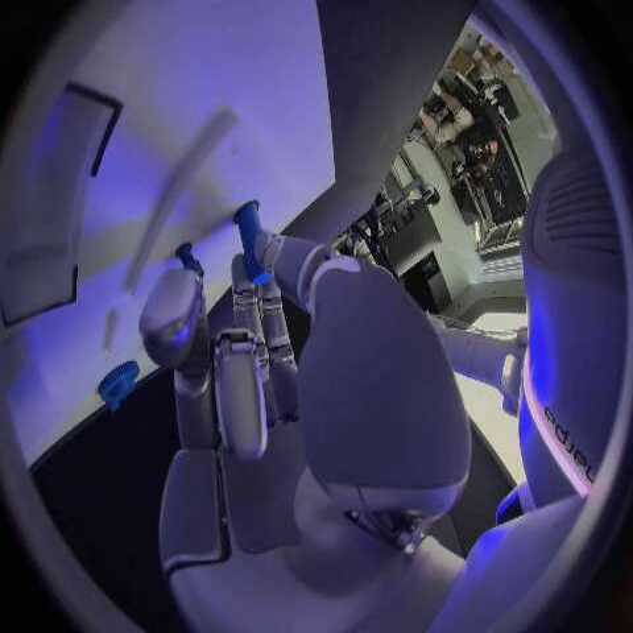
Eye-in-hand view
(1) What is the distance between the surface at [462, 348] and the surface at [381, 133], measured point to point (inches)?
Solution: 15.9
(2) Could you estimate how far the surface at [338, 198] is from the camera (inches)?
Solution: 10.7
(3) At which pixel can you see a blue peg, and how far away, in inches?
Solution: [248, 228], 4.3 in
